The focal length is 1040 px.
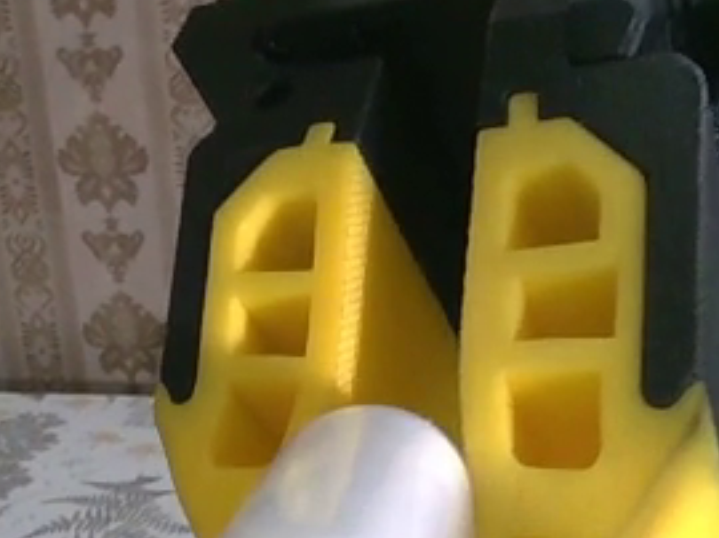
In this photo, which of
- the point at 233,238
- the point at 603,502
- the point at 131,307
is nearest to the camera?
the point at 603,502

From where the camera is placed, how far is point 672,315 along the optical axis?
10.3 centimetres

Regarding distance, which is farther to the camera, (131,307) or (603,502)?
(131,307)

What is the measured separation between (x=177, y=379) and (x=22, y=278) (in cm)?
69.7

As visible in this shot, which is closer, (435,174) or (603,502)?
(603,502)

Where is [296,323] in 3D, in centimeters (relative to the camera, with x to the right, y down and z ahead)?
(-0.8, 0.7, 12.6)

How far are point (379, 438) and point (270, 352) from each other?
3.8cm

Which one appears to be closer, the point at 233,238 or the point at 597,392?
the point at 597,392

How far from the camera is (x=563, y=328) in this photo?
113 mm

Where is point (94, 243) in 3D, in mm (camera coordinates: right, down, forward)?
(-197, -19, 767)

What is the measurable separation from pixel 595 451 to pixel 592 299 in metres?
0.016

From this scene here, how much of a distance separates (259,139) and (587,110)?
0.146 ft

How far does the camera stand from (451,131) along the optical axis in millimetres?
149

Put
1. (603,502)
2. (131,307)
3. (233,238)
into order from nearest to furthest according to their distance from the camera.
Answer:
(603,502) < (233,238) < (131,307)

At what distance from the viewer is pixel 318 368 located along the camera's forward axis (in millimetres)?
118

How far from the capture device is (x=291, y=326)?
0.127 meters

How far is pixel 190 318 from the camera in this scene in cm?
13.1

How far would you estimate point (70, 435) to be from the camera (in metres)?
0.684

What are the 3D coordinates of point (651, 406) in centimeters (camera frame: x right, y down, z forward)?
(2.8, 1.3, 10.1)

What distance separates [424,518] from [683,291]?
0.123 ft

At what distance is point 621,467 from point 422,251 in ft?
0.157

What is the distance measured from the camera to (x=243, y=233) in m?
0.131

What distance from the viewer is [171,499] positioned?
0.604 metres
